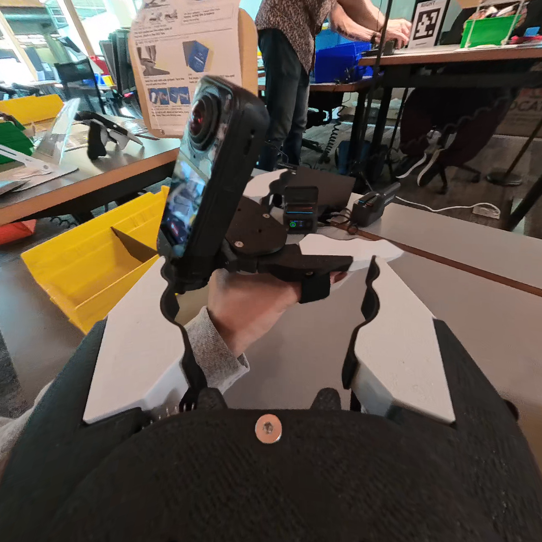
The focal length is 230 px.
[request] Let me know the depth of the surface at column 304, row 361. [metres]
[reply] 0.316 metres
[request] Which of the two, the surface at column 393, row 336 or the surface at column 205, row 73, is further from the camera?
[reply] The surface at column 205, row 73
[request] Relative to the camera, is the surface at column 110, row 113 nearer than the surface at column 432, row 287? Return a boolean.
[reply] False
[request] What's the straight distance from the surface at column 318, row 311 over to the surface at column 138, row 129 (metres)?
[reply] 1.075 metres
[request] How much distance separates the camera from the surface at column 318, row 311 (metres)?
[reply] 0.373 metres
